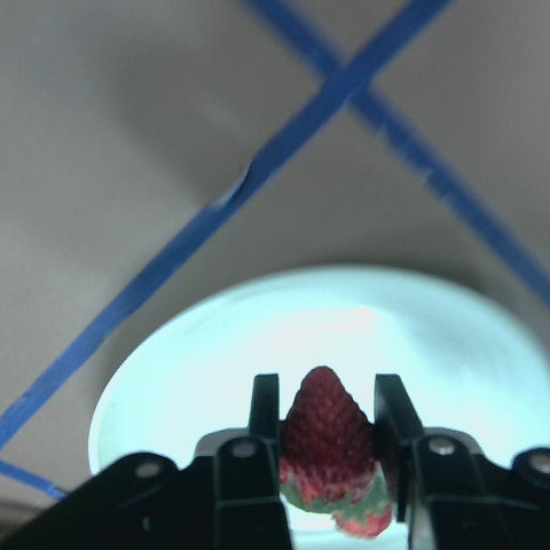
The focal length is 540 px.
* **lateral correction for the plate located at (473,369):** right
